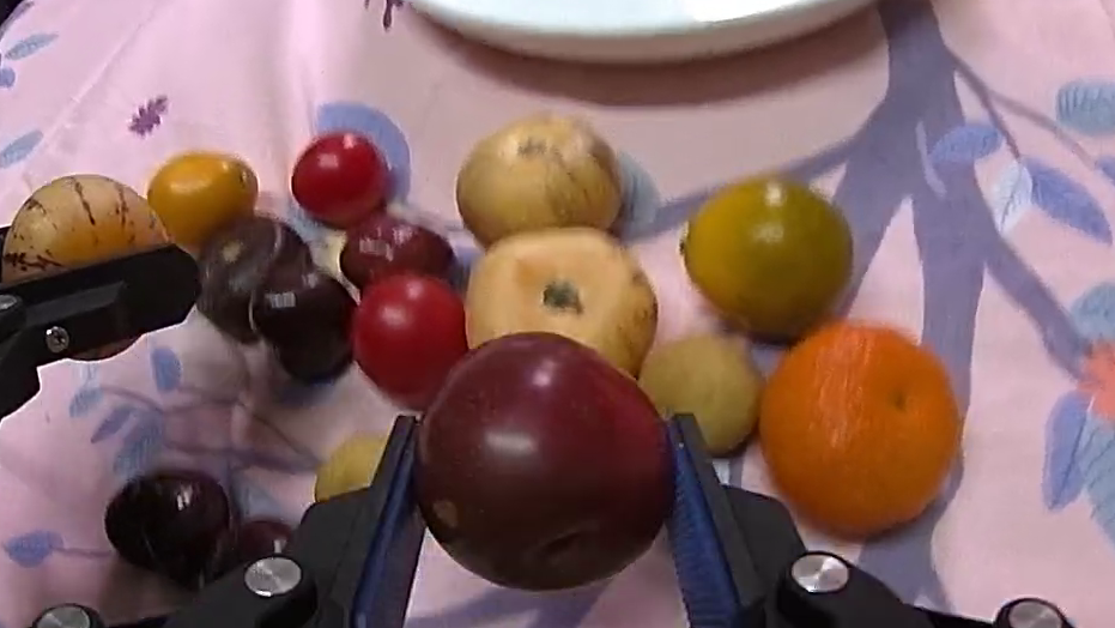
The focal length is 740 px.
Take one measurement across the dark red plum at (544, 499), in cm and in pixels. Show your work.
Physical size ≈ 4.1 cm
Opposite edges: (544, 333), (544, 591)
Size in the image = 591 - 333 = 258 px
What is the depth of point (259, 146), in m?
0.278
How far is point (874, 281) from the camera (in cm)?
18.5
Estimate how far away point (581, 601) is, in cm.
15.2
